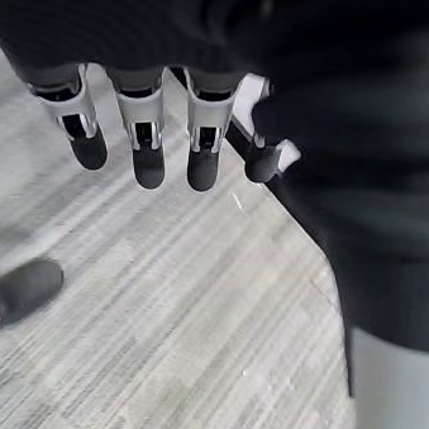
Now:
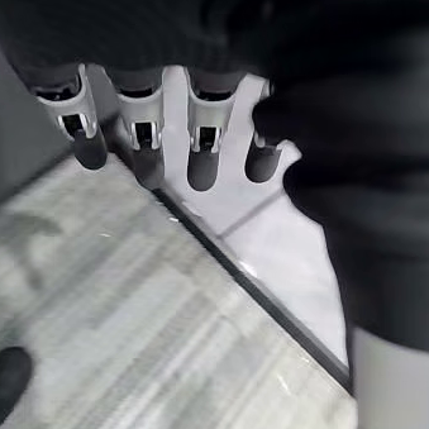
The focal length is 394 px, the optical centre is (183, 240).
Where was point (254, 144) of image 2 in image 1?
on the gripper
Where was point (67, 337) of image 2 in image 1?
[23, 128]
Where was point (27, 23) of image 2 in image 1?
on the gripper
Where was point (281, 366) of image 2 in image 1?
[227, 190]
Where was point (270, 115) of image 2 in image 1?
on the gripper
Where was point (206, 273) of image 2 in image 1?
hidden
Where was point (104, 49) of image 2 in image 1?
on the gripper
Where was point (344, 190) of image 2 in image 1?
on the gripper
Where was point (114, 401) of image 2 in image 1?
[69, 191]
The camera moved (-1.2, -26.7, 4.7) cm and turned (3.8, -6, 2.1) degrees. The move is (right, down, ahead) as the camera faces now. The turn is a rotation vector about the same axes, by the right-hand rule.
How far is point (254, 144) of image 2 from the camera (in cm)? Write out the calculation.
Same point in image 1: it moves with the camera, so can't triangulate
Depth ≈ 15.5 cm
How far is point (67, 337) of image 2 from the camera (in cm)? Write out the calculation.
Same point in image 1: (23, 128)
Lens distortion: small
Without the rotation = (23, 128) rotated by (-3.8, 6, -2.1) degrees = (68, 164)
Disparity in y = 164 − 337 = -173 px
Pixels from centre = 164 − 240 = -76 px
Depth = (focal length × move down − pixels from centre × move ahead) ÷ disparity = (394 × (-26.7) − (-76) × 4.7) ÷ (-173) = (-10519.8 − (-357.2)) ÷ (-173) = -10162.6 ÷ (-173) = 58.7 cm
